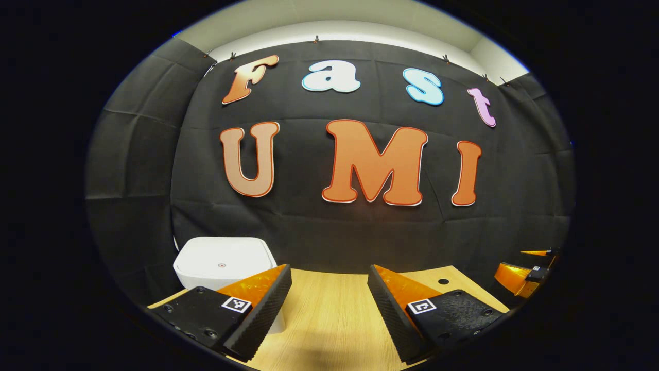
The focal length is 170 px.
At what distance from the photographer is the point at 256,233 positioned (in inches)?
26.58

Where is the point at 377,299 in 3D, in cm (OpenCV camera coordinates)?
(3.8, 9.9, 9.9)

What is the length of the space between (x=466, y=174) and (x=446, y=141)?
6.51 inches

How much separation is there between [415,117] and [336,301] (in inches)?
32.44

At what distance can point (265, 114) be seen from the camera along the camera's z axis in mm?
575

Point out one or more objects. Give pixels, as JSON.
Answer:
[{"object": "desktop", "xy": [329, 314]}]

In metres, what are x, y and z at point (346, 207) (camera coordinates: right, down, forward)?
(0.062, 0.075, 0.587)

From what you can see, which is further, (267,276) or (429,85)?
(429,85)

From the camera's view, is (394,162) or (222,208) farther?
(222,208)

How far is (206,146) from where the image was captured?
0.61 metres

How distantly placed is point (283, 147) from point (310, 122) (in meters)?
0.14

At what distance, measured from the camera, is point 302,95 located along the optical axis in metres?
0.55

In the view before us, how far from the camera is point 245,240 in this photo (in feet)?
1.28

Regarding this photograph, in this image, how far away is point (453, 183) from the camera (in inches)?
19.34

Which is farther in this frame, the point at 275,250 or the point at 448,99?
the point at 275,250

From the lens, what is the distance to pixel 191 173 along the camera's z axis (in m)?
0.59

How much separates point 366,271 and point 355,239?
0.689 feet

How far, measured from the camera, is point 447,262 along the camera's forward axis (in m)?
0.58
